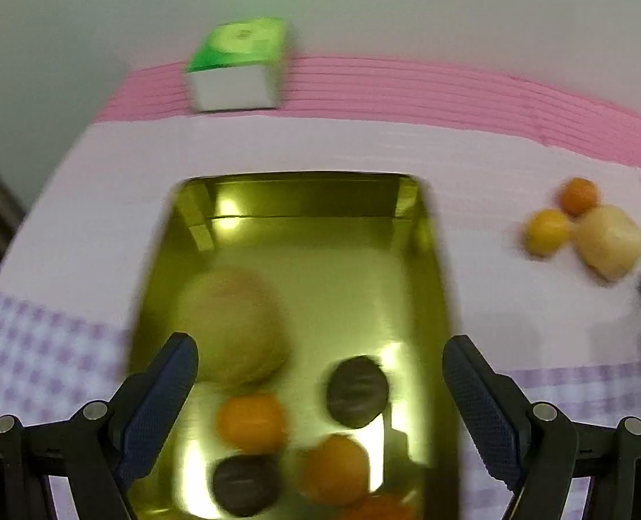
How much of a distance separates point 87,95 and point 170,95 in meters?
0.256

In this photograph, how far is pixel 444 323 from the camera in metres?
0.190

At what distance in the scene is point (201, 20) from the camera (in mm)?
371

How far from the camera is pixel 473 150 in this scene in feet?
1.015

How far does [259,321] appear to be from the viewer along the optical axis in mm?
169

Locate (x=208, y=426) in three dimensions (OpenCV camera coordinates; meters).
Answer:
(-0.067, 0.101, 0.189)

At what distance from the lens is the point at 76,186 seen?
0.303m

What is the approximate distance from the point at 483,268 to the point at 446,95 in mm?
229

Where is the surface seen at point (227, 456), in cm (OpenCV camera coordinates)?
(-5.4, 11.6, 18.0)

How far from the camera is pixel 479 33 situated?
0.347 meters

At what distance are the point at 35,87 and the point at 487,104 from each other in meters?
0.760

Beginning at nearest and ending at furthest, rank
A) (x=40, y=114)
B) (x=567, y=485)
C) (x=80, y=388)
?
(x=567, y=485) → (x=80, y=388) → (x=40, y=114)

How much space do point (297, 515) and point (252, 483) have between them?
1.46 inches

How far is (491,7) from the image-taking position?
313 millimetres

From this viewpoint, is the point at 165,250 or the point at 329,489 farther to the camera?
the point at 165,250

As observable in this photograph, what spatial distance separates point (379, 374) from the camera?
0.181 m

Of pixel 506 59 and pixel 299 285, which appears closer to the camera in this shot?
pixel 299 285
